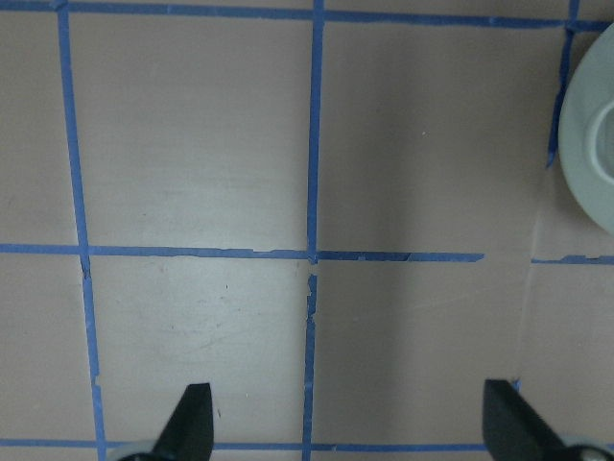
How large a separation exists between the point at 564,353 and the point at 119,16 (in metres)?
0.588

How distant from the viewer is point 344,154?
45.0cm

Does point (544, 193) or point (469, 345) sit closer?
point (544, 193)

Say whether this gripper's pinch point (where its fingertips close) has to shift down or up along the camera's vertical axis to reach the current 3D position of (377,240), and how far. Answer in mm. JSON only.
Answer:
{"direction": "up", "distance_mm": 49}

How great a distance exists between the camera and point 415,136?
1.469 ft

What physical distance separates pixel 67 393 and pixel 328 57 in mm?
465

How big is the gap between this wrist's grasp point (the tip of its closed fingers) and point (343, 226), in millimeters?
315

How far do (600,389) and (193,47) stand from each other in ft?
1.923

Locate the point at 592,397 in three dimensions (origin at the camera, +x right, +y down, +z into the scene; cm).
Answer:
(33.4, 19.4, 52.3)

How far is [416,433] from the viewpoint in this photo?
1.734ft

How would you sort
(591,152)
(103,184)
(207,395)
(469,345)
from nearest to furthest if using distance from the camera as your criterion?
(207,395) → (591,152) → (103,184) → (469,345)

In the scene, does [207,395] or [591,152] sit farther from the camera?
[591,152]

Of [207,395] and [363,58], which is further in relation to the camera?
[363,58]

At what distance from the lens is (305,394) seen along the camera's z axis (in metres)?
0.513

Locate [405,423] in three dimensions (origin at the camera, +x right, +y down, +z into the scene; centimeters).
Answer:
(11.3, 22.5, 52.5)

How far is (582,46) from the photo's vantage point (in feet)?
1.413

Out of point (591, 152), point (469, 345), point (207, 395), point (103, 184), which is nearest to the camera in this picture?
point (207, 395)

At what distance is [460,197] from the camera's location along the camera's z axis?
463 millimetres

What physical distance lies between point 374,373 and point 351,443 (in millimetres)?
96

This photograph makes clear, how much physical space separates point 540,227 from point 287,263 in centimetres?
27.2

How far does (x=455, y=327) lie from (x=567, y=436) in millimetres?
207

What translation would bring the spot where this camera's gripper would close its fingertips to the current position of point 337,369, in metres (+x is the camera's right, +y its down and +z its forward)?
(0.019, 0.098, 0.346)

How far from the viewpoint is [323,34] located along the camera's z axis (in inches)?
16.67

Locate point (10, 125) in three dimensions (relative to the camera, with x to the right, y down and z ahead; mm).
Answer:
(-295, -105, 436)

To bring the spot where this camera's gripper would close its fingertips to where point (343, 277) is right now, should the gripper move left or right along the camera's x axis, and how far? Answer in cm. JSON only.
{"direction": "right", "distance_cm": 2.5}

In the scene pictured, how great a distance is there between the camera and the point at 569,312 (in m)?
0.497

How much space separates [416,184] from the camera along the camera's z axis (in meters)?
0.459
